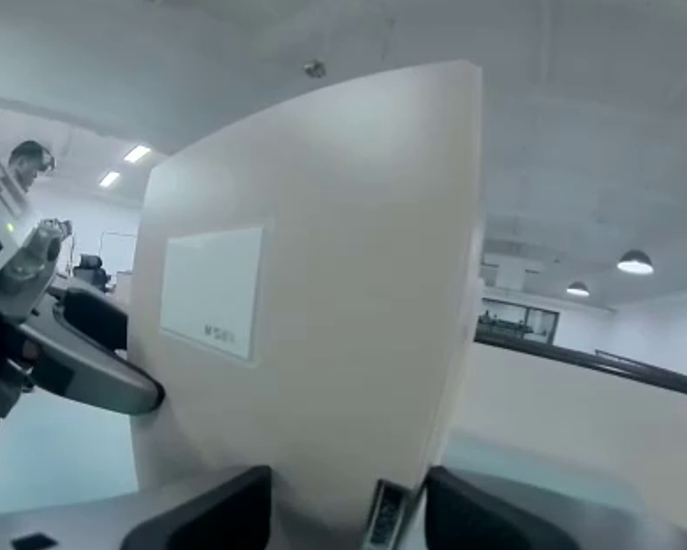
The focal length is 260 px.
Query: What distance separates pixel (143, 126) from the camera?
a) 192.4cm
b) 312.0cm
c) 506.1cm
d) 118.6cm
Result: a) 192.4cm
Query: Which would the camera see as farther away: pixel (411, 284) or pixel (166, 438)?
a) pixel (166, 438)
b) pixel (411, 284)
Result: a) pixel (166, 438)
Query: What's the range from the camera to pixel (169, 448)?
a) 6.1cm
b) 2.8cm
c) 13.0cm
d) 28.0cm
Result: c) 13.0cm
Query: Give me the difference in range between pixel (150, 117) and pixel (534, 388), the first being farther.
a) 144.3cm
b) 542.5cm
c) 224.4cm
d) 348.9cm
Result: a) 144.3cm
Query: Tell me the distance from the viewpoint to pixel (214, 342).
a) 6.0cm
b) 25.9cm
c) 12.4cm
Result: c) 12.4cm
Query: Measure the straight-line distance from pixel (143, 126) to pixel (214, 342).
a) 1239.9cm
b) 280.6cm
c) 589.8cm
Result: b) 280.6cm
